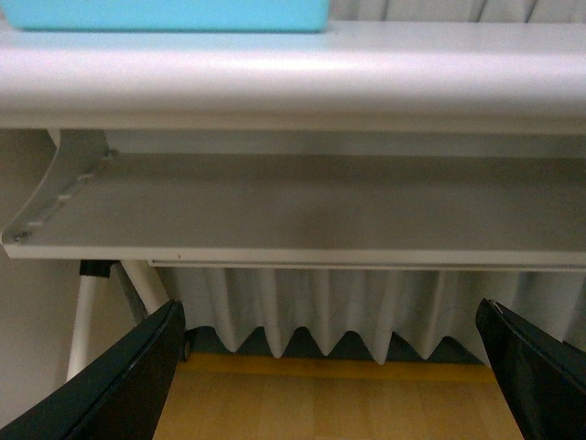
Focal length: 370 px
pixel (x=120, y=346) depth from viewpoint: 79 mm
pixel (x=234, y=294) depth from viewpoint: 825 mm
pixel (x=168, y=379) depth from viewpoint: 90 mm
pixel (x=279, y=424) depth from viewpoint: 768 mm
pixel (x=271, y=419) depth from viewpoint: 776 mm
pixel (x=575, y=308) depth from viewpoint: 751 mm
